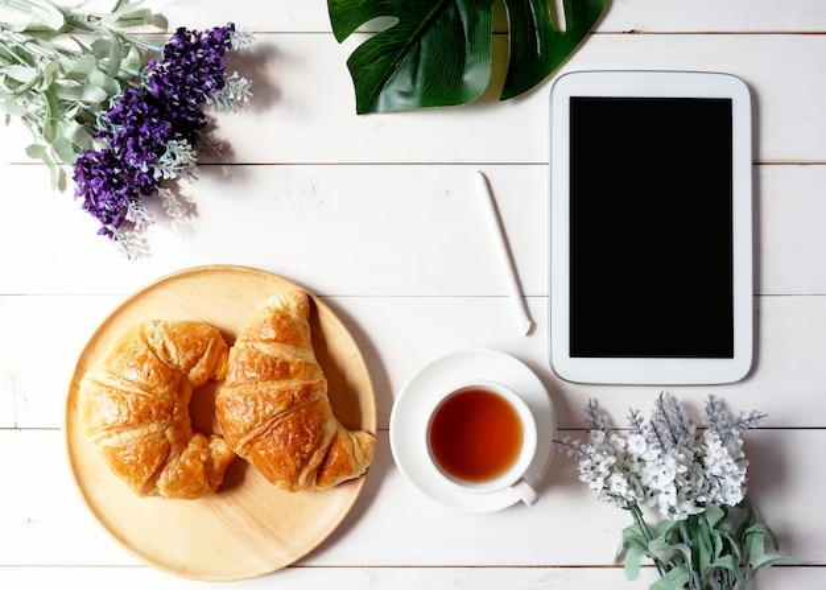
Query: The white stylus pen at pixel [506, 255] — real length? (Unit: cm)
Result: around 11.6 centimeters
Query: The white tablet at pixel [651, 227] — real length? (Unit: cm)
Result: around 21.3 centimeters
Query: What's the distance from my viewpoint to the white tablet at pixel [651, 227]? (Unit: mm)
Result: Close to 746 millimeters.
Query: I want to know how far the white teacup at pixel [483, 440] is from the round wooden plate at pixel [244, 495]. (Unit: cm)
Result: That's roughly 16.7 centimeters.
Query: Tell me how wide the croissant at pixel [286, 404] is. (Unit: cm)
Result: My estimate is 7.2 centimeters.
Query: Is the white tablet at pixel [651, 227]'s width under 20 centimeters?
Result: yes
